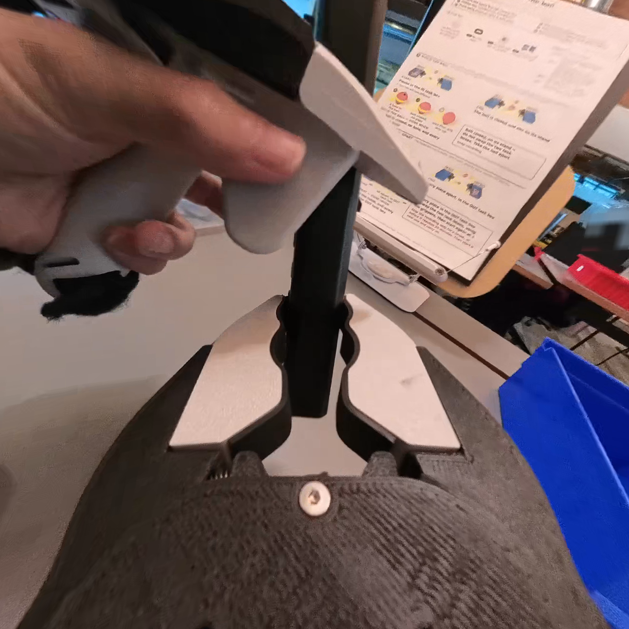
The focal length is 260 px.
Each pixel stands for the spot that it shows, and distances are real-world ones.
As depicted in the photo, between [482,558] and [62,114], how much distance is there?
0.433 ft

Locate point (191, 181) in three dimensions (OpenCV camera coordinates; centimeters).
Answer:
(-4.8, -5.1, 10.2)

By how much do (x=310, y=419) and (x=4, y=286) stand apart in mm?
286

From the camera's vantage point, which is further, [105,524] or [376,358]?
[376,358]

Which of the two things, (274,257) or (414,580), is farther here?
(274,257)

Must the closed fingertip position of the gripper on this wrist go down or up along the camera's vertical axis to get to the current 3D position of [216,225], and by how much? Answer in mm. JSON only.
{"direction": "up", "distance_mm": 142}

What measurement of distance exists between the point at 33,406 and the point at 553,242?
2.967m

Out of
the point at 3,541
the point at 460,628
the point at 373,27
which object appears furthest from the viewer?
the point at 3,541

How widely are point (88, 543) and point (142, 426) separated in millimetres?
24

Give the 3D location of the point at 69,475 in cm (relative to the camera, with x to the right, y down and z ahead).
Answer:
(-14.3, 9.3, 15.3)

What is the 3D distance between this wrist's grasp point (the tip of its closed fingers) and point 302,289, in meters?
0.035

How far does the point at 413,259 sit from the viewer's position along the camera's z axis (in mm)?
406

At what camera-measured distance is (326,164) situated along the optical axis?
0.084 meters

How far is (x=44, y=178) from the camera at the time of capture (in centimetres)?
8.5

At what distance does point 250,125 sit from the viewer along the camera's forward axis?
72mm

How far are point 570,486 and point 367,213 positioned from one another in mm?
392

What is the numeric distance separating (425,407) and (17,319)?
297 millimetres

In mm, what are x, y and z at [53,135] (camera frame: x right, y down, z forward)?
(-70, -48, 71)

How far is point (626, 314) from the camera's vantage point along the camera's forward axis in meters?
1.222

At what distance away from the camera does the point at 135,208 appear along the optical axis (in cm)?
10.0

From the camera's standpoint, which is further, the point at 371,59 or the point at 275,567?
the point at 371,59

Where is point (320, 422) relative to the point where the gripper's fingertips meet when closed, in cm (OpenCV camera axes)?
(0.5, 10.8, 10.1)

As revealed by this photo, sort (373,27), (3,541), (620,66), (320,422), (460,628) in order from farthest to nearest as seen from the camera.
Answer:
(620,66), (320,422), (3,541), (373,27), (460,628)

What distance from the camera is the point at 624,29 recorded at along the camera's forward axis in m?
0.379

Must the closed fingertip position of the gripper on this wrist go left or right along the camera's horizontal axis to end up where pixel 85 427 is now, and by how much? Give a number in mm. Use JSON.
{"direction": "left", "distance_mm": 151}

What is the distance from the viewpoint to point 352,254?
587 millimetres

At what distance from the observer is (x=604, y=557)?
0.550ft
